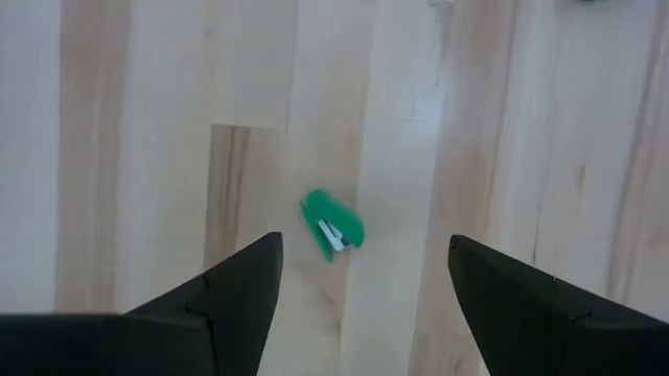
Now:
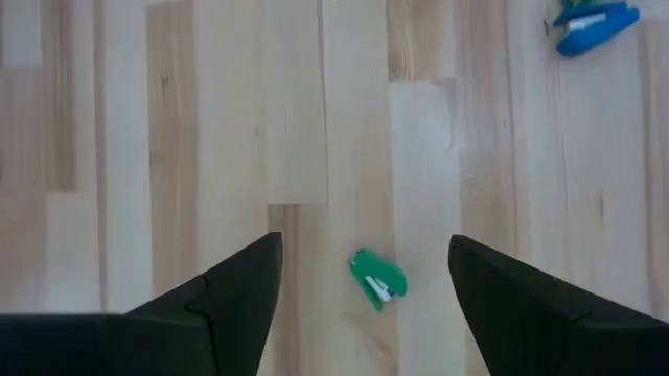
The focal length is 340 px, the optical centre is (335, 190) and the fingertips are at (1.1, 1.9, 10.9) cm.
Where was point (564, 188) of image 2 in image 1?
[549, 152]
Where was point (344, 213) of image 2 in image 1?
[303, 145]
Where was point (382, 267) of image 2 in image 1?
[338, 212]
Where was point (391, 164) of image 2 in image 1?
[366, 95]
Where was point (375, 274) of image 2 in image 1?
[329, 219]
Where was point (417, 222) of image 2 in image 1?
[386, 167]
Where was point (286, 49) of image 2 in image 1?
out of view
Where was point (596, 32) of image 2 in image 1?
out of view
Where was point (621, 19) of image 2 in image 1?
out of view
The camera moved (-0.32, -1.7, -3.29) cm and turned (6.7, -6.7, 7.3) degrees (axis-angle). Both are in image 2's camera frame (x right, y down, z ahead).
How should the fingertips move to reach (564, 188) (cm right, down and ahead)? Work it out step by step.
In image 1: (549, 152)
Lens distortion: small
Corrected for the turn = (549, 152) rotated by (-6.7, 6.7, -7.3) degrees = (601, 159)
Disparity in x = 601 - 564 = 37 px
Pixels from centre = 601 - 335 = 266 px
Depth = (focal length · move right - pixels from centre · move ahead) / disparity = (340 · (-0.32) - 266 · (-3.29)) / 37 = (-108.8 - (-875.14)) / 37 = 766.34 / 37 = 20.7 cm
Right of the camera ≈ 14.1 cm
Down from the camera ≈ -0.1 cm
From the fingertips = (right, down, depth) - fingertips = (14.1, -0.1, 20.7) - (1.1, 1.9, 10.9) = (13.0, -2.0, 9.8) cm
Would closing now pinch that exact spot? no
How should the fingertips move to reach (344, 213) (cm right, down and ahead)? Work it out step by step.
In image 1: (303, 145)
Lens distortion: small
Corrected for the turn = (303, 145) rotated by (-6.7, 6.7, -7.3) degrees = (340, 187)
Disparity in y = 187 - 213 = -26 px
Pixels from centre = 187 - 190 = -3 px
Depth = (focal length · move down - pixels from centre · move ahead) / disparity = (340 · (-1.7) - (-3) · (-3.29)) / (-26) = (-578 - 9.87) / (-26) = -587.87 / (-26) = 22.6 cm
Right of the camera = (x - centre x) · depth / focal length = (344 - 335) · 22.6 / 340 = 0.6 cm
Down from the camera = (y - centre y) · depth / focal length = (213 - 190) · 22.6 / 340 = 1.5 cm
From the fingertips = (right, down, depth) - fingertips = (0.6, 1.5, 22.6) - (1.1, 1.9, 10.9) = (-0.5, -0.4, 11.7) cm
Would closing now pinch that exact spot? no
